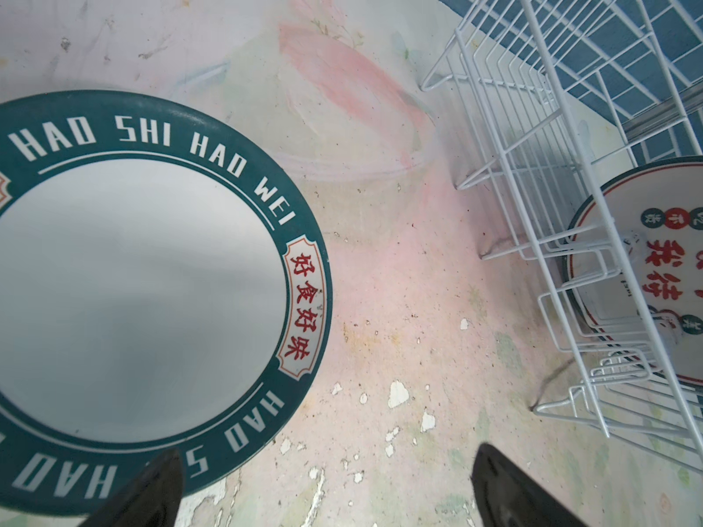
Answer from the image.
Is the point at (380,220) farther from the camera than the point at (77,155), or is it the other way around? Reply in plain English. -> Probably the point at (380,220).
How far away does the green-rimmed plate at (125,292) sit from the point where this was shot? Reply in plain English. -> 139 millimetres or so.
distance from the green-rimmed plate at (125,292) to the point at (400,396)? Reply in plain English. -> I get 195 millimetres.
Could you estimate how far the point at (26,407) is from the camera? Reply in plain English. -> Looks like 102 millimetres.
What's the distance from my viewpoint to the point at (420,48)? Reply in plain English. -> The camera is 371 millimetres from the point at (420,48).
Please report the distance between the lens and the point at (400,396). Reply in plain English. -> Depth: 228 millimetres.
